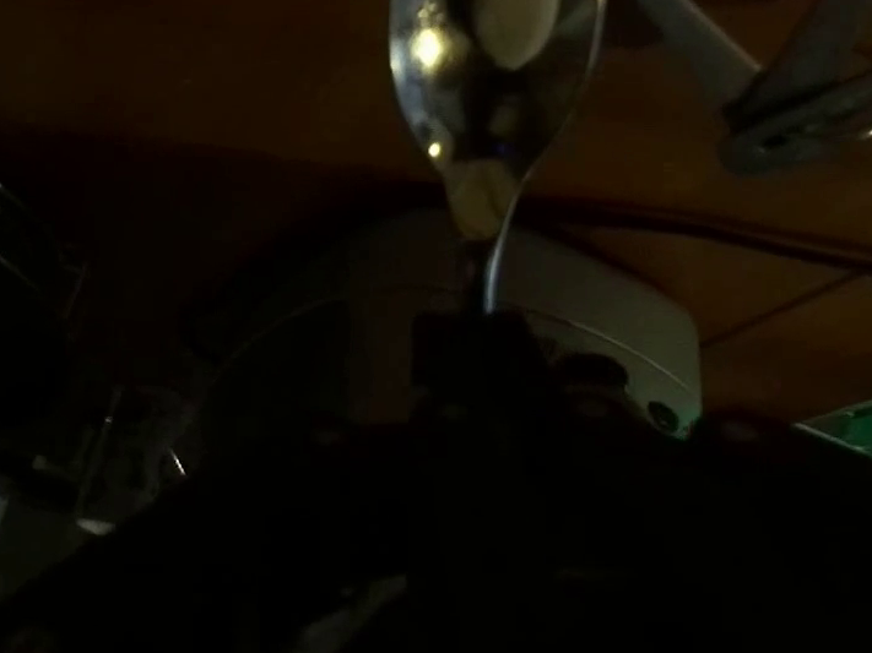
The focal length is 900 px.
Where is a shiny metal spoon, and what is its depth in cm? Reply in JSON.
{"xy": [487, 113], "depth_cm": 14.9}
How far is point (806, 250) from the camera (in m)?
0.30
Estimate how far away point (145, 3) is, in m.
0.28
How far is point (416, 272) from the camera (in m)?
0.31
